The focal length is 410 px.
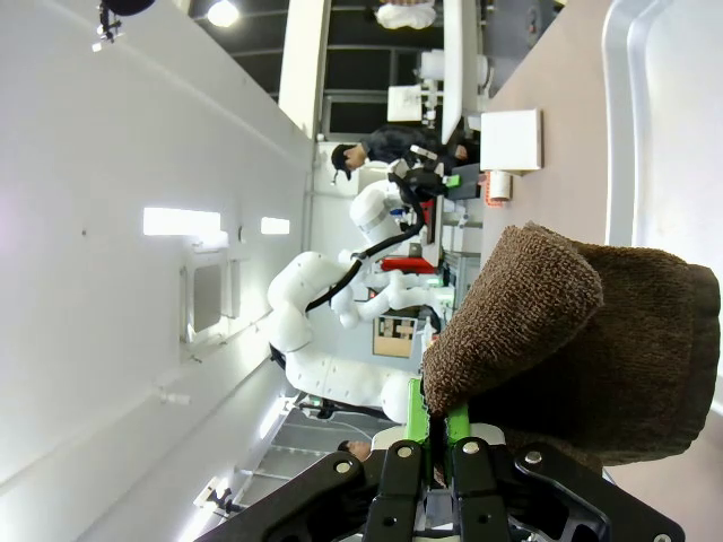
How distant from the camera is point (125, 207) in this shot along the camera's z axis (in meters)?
2.122

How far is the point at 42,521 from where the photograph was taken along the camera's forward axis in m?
1.283

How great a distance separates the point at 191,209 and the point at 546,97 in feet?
9.198

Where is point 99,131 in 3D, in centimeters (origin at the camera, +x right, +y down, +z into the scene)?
(-135.2, -80.3, 179.2)

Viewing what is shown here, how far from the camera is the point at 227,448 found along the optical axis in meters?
3.553

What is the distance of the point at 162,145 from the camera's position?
2432 mm

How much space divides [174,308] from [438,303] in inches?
71.12

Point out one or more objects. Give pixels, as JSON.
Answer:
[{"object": "brown cloth", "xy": [577, 338]}]

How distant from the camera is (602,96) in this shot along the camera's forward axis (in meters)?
0.393

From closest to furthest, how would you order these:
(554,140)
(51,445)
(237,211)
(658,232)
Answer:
(658,232), (554,140), (51,445), (237,211)

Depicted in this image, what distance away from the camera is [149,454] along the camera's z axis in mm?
2326

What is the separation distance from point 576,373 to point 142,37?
2.794 metres

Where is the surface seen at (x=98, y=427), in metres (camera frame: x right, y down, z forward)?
(-1.401, 0.788, 1.856)

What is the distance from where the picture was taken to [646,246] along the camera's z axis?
0.321 meters

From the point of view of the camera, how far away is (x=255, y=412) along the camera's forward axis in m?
4.351

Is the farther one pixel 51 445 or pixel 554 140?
pixel 51 445

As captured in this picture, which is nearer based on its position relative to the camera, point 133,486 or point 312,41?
point 133,486

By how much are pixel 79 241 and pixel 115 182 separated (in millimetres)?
441
